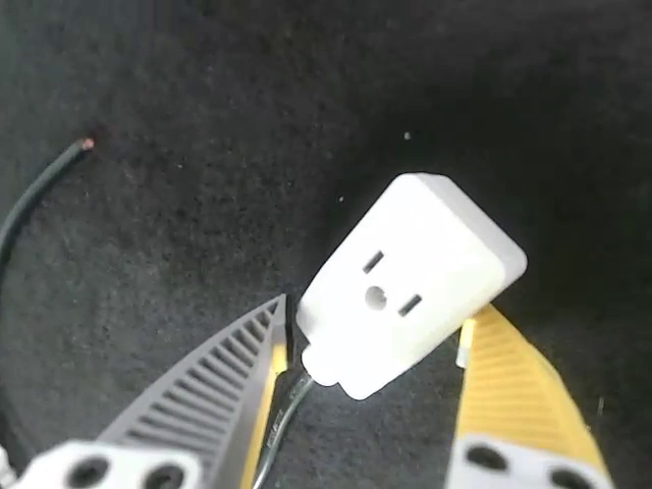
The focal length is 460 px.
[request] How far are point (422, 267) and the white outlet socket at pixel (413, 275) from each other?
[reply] They're about 3 millimeters apart.
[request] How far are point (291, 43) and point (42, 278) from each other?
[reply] They're about 112 millimeters apart.
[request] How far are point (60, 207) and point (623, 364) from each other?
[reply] They're about 161 millimeters apart.
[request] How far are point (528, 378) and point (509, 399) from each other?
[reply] They're about 8 millimeters apart.
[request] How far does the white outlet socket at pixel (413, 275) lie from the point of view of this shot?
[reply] I'd estimate 101 millimeters.
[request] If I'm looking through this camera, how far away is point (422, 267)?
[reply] Somewhere near 99 millimeters.
